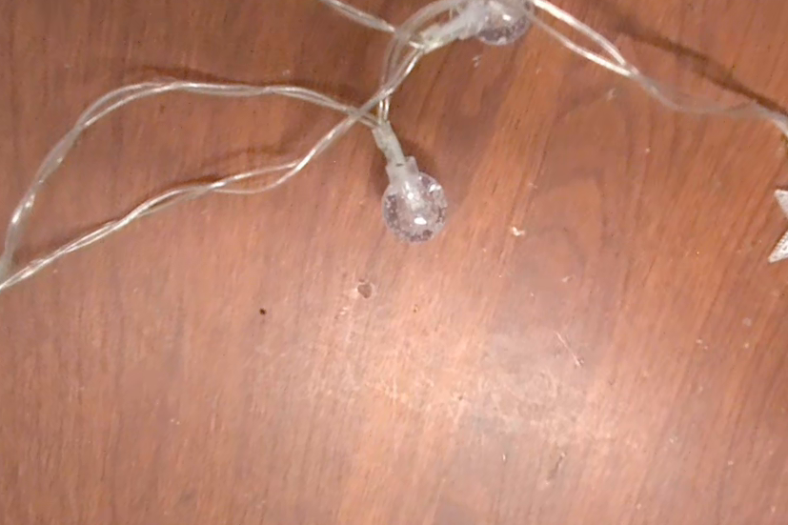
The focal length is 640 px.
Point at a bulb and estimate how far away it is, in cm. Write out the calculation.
Position in the image: (414, 201)
Endpoints: (414, 160), (414, 242)
Size in the image = 242 - 160 = 82 px
Real size ~ 2.0 cm
Distance from the camera = focal length * real size / size in the image = 640 * 2.0 / 82 = 15.6 cm
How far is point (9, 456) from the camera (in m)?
0.170
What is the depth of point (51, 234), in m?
0.155
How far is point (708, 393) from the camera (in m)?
0.201
